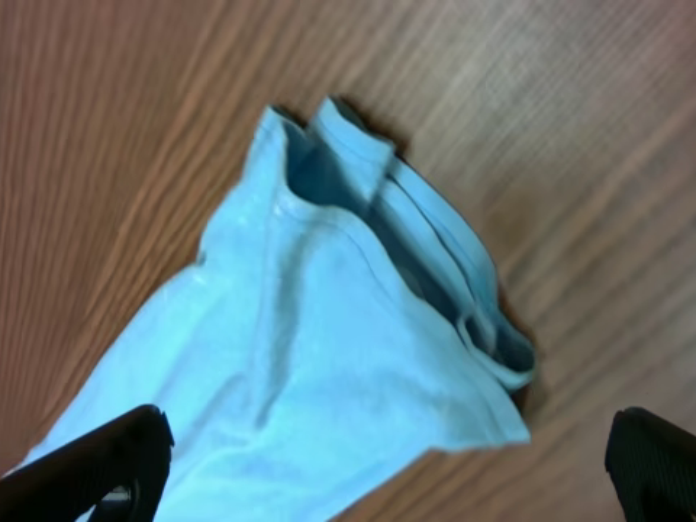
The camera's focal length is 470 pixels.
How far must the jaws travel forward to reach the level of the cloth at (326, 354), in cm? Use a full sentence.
The fingertips would draw even with the cloth at (326, 354) after a forward move of 10.6 centimeters.
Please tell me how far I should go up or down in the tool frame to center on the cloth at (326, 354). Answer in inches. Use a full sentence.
The TCP, moving up or down in gripper coordinates to center on the cloth at (326, 354), needs to go 2.3 inches down.
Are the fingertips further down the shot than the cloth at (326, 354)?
Yes.
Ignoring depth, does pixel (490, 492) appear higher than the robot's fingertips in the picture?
No.
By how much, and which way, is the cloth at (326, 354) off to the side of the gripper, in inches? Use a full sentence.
Laterally, the cloth at (326, 354) lies away from the gripper tips by 1.1 inches left.
